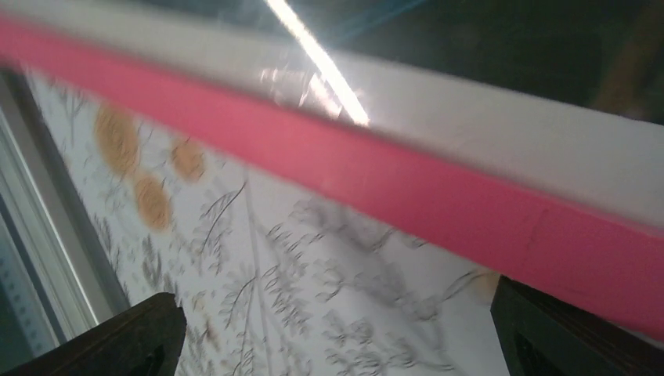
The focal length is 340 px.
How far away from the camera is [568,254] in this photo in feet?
0.25

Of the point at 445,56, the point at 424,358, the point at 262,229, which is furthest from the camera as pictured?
the point at 262,229

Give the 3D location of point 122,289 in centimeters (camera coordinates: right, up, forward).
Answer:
(-13.0, -6.1, 20.5)

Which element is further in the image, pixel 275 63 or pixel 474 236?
pixel 275 63

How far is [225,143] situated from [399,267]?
2.97 inches

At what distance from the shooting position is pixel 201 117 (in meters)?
0.13

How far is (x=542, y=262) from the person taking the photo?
7.8 cm

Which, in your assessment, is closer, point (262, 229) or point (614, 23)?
point (614, 23)

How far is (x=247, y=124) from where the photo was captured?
0.12 meters

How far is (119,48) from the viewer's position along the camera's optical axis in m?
0.16

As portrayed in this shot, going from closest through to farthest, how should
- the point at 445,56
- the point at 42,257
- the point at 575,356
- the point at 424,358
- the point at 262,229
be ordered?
the point at 575,356, the point at 445,56, the point at 424,358, the point at 262,229, the point at 42,257

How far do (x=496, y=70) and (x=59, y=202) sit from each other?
278 mm

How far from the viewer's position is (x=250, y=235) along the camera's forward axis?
14.0cm

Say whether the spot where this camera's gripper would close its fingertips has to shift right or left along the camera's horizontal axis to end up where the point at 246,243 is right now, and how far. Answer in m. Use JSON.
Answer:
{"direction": "left", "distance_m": 0.039}

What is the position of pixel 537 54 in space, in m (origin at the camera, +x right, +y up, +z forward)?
(0.050, 0.034, 0.082)

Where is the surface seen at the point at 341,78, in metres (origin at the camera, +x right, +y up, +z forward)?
(0.003, 0.036, 0.109)

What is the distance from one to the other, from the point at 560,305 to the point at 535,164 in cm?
3.5

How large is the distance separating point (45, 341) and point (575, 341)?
36.1 cm

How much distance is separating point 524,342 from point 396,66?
0.08m

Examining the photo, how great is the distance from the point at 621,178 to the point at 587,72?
26 mm

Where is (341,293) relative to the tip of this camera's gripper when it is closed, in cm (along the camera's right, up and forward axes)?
(0.1, -0.4, 2.9)

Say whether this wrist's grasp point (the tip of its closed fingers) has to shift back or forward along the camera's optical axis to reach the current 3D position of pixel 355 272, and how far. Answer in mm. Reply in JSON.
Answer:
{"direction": "forward", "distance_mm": 24}

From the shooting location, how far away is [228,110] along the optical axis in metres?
0.12

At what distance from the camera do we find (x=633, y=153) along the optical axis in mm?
77

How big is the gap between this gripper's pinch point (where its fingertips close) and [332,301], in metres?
0.03

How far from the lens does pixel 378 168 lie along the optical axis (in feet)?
0.32

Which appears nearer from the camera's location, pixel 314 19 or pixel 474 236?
pixel 474 236
